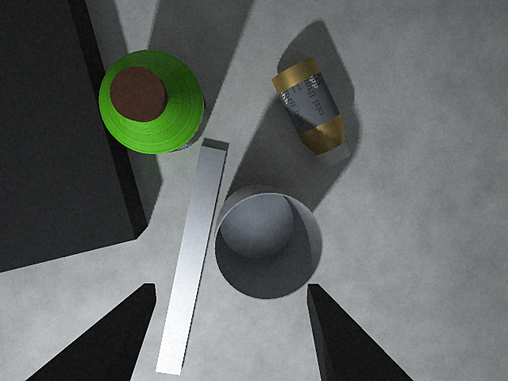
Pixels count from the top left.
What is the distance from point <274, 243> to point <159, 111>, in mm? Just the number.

203

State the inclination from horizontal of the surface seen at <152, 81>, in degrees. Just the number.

0

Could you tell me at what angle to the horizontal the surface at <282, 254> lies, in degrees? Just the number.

85

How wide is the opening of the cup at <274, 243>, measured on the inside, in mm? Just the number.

81

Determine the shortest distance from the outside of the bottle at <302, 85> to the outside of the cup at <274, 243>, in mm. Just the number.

42

